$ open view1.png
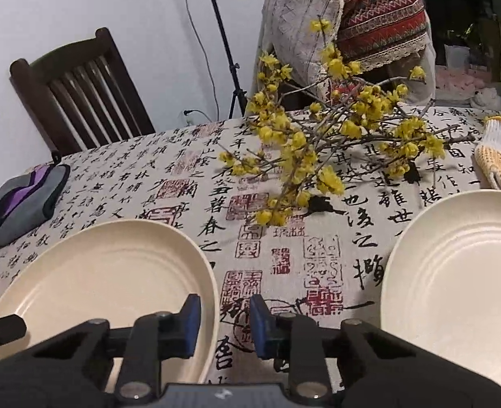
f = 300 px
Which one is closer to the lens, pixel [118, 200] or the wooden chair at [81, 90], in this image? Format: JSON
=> {"estimate": "pixel [118, 200]"}
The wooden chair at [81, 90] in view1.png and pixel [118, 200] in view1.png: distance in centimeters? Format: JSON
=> {"estimate_cm": 57.9}
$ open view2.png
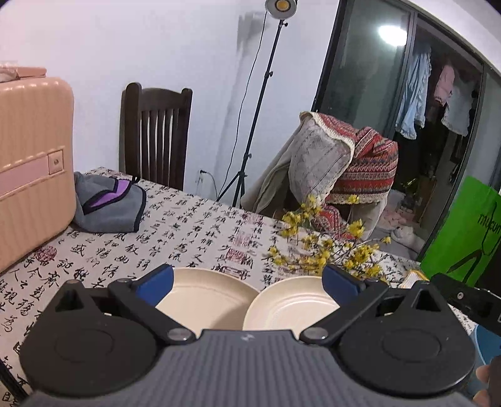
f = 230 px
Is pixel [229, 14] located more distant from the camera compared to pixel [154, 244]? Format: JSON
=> {"estimate": true}
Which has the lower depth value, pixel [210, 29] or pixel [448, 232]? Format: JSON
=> {"estimate": "pixel [448, 232]"}
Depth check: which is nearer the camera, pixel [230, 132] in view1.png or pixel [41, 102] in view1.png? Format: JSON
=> {"estimate": "pixel [230, 132] in view1.png"}
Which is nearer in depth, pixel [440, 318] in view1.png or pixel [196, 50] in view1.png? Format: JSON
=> {"estimate": "pixel [440, 318] in view1.png"}
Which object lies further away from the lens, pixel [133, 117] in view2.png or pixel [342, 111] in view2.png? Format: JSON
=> {"estimate": "pixel [342, 111] in view2.png"}
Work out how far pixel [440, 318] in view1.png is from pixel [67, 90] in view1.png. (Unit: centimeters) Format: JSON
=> {"estimate_cm": 85.1}
